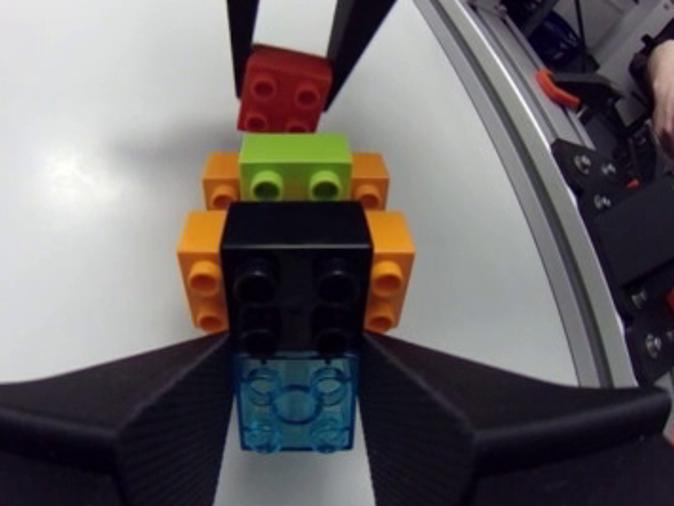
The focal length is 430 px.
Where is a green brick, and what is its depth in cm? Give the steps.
Position in the image: (296, 158)
Edge pixels: (239, 166), (353, 166)
Apparent size = 353 - 239 = 114 px
True size ≈ 3.2 cm
Distance from the camera = focal length × true size / apparent size = 430 × 3.2 / 114 = 12.1 cm
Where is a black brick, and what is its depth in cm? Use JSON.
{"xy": [296, 277], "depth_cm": 9.9}
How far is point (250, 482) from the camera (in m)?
0.129
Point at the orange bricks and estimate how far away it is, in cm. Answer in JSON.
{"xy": [203, 268], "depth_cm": 10.4}
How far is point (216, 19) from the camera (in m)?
0.243
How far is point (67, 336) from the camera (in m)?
0.133
